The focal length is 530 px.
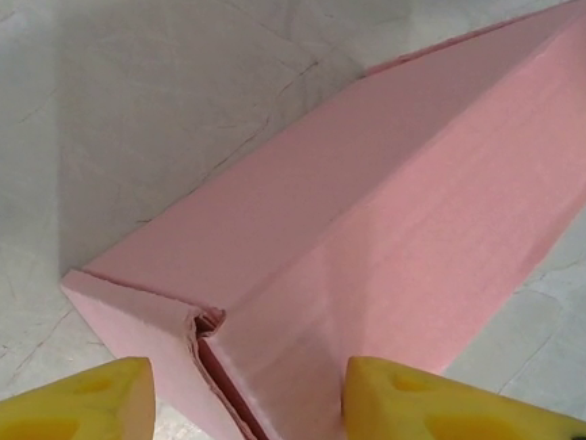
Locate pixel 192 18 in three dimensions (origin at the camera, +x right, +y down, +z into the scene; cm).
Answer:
(-3.7, -7.5, 19.0)

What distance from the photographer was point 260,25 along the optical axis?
20.7cm

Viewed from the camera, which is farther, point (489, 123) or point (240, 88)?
point (240, 88)

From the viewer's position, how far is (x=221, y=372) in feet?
0.29

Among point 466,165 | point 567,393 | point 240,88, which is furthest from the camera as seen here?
point 567,393

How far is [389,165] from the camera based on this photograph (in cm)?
11.3

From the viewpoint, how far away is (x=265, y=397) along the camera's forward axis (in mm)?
90

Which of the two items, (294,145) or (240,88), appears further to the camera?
(240,88)

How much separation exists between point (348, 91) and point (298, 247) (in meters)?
0.14

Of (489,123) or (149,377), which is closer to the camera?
(149,377)

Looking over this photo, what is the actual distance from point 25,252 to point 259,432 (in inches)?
4.10

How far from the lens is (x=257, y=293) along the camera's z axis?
9.0 cm

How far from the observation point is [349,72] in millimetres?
232

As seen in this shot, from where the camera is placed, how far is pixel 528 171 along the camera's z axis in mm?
131

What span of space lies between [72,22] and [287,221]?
0.11 m

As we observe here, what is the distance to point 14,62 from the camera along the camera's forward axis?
6.14 inches

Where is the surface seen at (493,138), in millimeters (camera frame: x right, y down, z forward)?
(45, -19, 124)

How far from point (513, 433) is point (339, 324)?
0.04 meters

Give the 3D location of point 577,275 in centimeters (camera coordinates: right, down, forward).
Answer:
(16.4, 3.2, 32.4)

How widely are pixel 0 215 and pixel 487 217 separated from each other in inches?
5.34

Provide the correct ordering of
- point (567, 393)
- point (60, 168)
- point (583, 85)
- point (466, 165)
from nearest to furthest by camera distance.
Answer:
point (466, 165), point (583, 85), point (60, 168), point (567, 393)

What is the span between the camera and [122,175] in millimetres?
175

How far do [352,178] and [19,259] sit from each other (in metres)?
0.11
